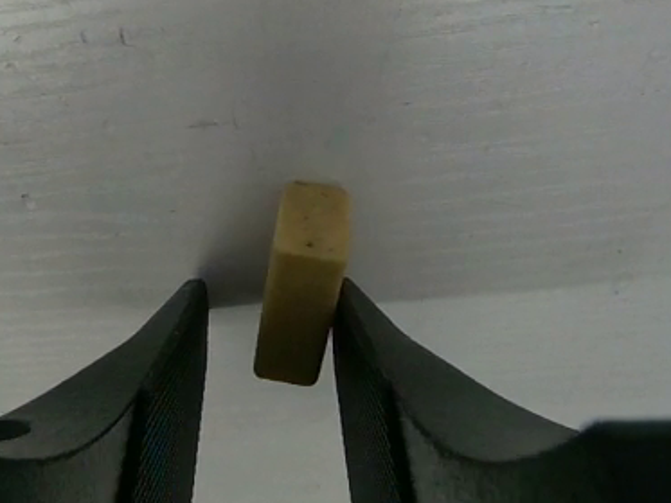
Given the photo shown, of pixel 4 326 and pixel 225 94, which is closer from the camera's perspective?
pixel 225 94

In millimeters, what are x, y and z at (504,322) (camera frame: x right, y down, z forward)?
(37, 15, 161)

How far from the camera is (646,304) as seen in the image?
0.526ft

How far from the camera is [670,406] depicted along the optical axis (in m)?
0.183

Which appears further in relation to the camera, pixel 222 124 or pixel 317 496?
pixel 317 496

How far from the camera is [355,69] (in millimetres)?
120

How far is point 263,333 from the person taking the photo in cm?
13.1

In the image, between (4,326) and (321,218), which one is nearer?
(321,218)

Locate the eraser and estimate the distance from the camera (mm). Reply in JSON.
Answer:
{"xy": [306, 264], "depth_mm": 120}

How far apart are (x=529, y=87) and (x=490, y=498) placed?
0.090m

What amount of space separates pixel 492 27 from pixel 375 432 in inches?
2.74

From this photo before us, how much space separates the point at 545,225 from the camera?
14.4 centimetres

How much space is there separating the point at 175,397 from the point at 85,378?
0.51 inches

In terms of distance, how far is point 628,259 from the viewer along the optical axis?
152 mm

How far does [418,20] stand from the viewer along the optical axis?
11.5cm

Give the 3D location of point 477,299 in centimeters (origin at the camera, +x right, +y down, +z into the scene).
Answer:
(3.0, 1.0, 15.6)

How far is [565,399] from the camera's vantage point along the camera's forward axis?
0.179m
